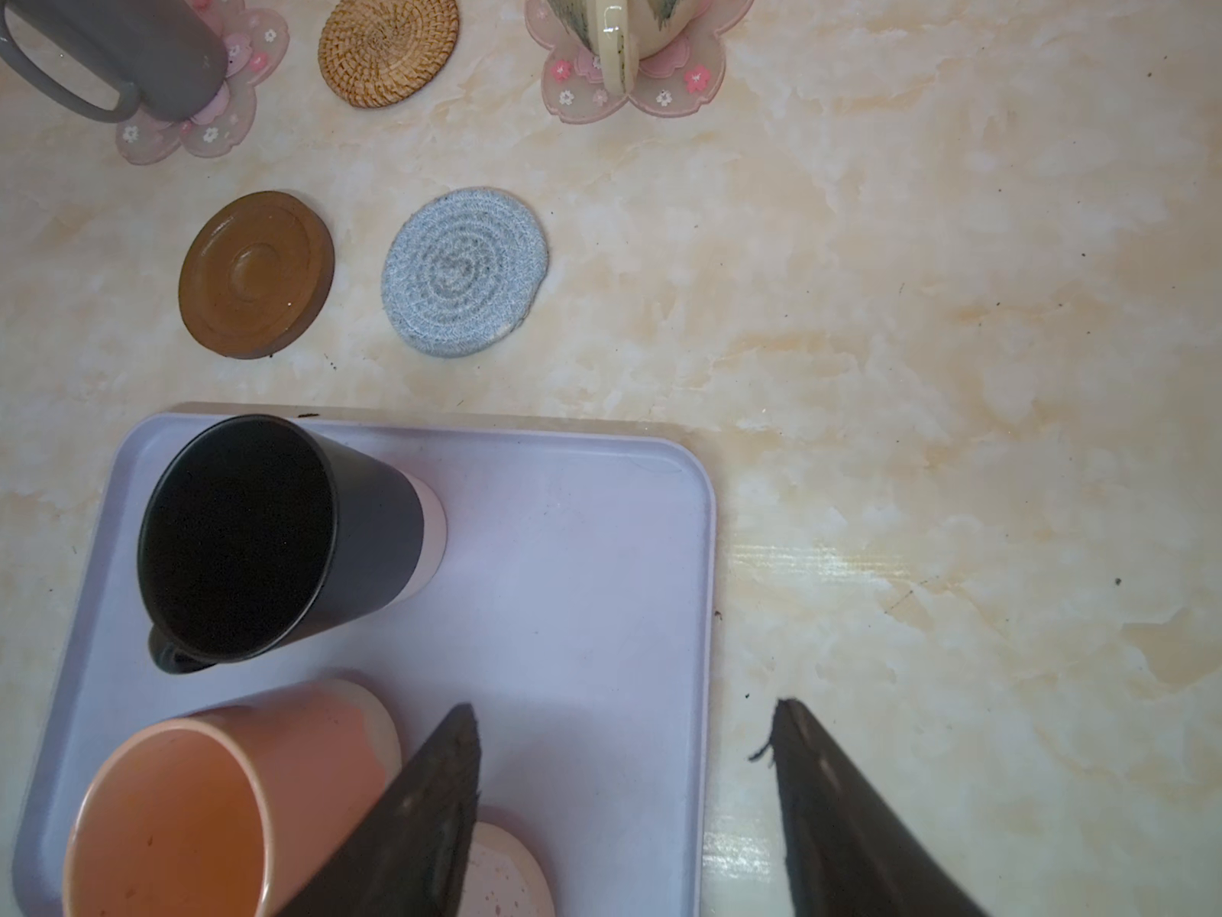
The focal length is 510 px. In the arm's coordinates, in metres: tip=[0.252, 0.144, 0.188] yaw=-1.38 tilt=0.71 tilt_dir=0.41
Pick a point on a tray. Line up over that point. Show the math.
Tray: at (553, 625)
Where the gripper would land: (681, 624)
Gap right in the image ≈ -0.068 m
Gap up in the image ≈ -0.002 m
Image right, in the arm's axes = (cos(yaw), sin(yaw)) = (cos(-1.38), sin(-1.38)) = (0.190, -0.982)
Image up, in the arm's axes = (-sin(yaw), cos(yaw)) = (0.982, 0.190)
Move = gap right × image right + gap up × image up = -0.068 × (0.190, -0.982) + (-0.002) × (0.982, 0.190) = (-0.015, 0.066) m
New position = tip + move = (0.252, 0.144) + (-0.015, 0.066) = (0.237, 0.210) m
Length of the move = √((-0.015)² + 0.066²) = 0.068 m
Lined up to begin with (within 0.02 m)? 0.068 ≥ 0.02, so no
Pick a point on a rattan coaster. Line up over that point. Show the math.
Rattan coaster: at (385, 46)
Where the gripper would land: (681, 624)
Gap right in the image ≈ -0.200 m
Gap up in the image ≈ 0.365 m
Image right, in the arm's axes = (cos(yaw), sin(yaw)) = (cos(-1.38), sin(-1.38)) = (0.190, -0.982)
Image up, in the arm's axes = (-sin(yaw), cos(yaw)) = (0.982, 0.190)
Move = gap right × image right + gap up × image up = -0.200 × (0.190, -0.982) + 0.365 × (0.982, 0.190) = (0.320, 0.266) m
New position = tip + move = (0.252, 0.144) + (0.320, 0.266) = (0.572, 0.410) m
Length of the move = √(0.320² + 0.266²) = 0.416 m
Lined up to begin with (within 0.02 m)? 0.416 ≥ 0.02, so no
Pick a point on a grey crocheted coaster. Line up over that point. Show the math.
Grey crocheted coaster: at (467, 256)
Where the gripper would land: (681, 624)
Gap right in the image ≈ -0.127 m
Gap up in the image ≈ 0.203 m
Image right, in the arm's axes = (cos(yaw), sin(yaw)) = (cos(-1.38), sin(-1.38)) = (0.190, -0.982)
Image up, in the arm's axes = (-sin(yaw), cos(yaw)) = (0.982, 0.190)
Move = gap right × image right + gap up × image up = -0.127 × (0.190, -0.982) + 0.203 × (0.982, 0.190) = (0.175, 0.163) m
New position = tip + move = (0.252, 0.144) + (0.175, 0.163) = (0.427, 0.307) m
Length of the move = √(0.175² + 0.163²) = 0.239 m
Lined up to begin with (within 0.02 m)? 0.239 ≥ 0.02, so no
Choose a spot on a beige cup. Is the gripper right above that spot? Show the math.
Beige cup: at (222, 804)
Where the gripper would land: (681, 624)
Gap right in the image ≈ -0.220 m
Gap up in the image ≈ -0.078 m
Image right, in the arm's axes = (cos(yaw), sin(yaw)) = (cos(-1.38), sin(-1.38)) = (0.190, -0.982)
Image up, in the arm's axes = (-sin(yaw), cos(yaw)) = (0.982, 0.190)
Move = gap right × image right + gap up × image up = -0.220 × (0.190, -0.982) + (-0.078) × (0.982, 0.190) = (-0.118, 0.201) m
New position = tip + move = (0.252, 0.144) + (-0.118, 0.201) = (0.134, 0.345) m
Length of the move = √((-0.118)² + 0.201²) = 0.233 m
Lined up (within 0.02 m)? 0.233 ≥ 0.02, so no
